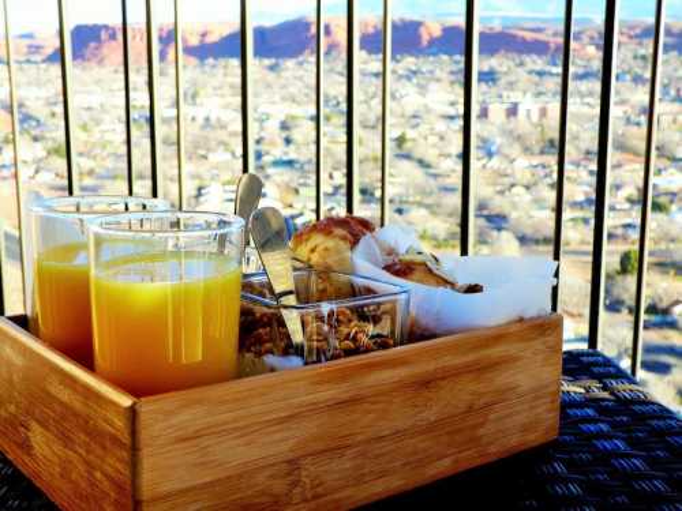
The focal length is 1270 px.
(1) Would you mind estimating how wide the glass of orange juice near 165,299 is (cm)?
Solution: 7.9 cm
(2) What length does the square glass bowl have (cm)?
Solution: 9.9 cm
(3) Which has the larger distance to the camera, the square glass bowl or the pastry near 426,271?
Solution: the pastry
